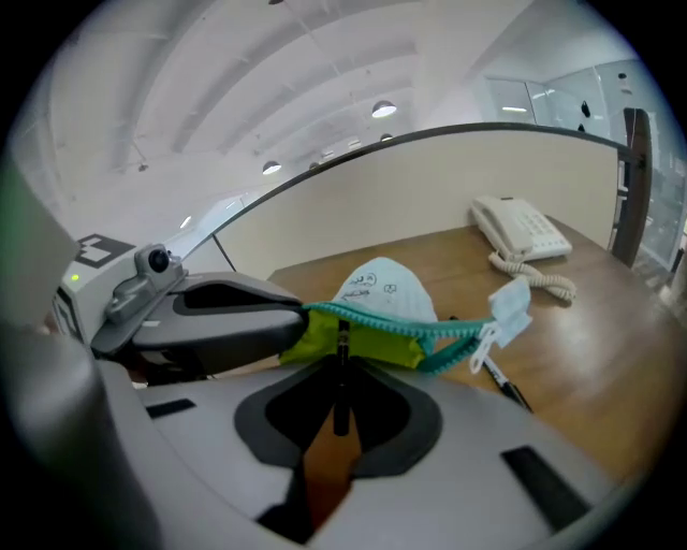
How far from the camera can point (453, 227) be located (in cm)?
40.8

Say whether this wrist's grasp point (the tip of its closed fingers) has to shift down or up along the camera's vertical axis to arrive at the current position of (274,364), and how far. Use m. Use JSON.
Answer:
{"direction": "down", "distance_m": 0.092}

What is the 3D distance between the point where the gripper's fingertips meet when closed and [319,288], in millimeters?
296

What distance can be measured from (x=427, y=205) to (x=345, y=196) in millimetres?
234

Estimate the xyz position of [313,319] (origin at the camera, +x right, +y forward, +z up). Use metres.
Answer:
(-0.022, 0.106, -0.029)

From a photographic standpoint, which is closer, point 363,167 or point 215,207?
point 363,167

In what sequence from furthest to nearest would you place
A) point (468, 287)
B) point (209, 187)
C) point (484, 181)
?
point (209, 187)
point (484, 181)
point (468, 287)

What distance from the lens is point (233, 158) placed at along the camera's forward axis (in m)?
3.448

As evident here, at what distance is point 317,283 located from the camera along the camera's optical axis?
424 millimetres

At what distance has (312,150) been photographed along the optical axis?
3966 mm

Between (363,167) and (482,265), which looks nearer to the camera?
(482,265)

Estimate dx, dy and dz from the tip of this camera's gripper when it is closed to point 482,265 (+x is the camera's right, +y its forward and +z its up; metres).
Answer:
(0.262, 0.144, 0.073)

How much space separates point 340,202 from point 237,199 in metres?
5.072

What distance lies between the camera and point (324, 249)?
553mm

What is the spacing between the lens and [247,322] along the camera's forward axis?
77 millimetres

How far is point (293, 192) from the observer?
461 millimetres

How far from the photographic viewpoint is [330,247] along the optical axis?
1.784 feet

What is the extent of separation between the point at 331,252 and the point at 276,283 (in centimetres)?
21.8

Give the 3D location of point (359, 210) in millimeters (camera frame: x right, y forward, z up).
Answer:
(37, 451, 195)

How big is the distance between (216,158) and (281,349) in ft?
18.772

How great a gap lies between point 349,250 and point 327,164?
0.892 feet

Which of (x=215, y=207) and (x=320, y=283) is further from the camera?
(x=215, y=207)

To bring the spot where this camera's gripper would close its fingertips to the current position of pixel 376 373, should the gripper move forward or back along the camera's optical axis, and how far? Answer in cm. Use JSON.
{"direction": "back", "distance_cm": 2.7}

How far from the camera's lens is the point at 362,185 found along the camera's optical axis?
1.346 feet

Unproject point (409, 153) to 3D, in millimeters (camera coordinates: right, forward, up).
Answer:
(160, 337, 314)

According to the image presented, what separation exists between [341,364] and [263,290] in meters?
0.076

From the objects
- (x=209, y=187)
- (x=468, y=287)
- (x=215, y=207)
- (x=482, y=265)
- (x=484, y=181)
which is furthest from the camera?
(x=215, y=207)
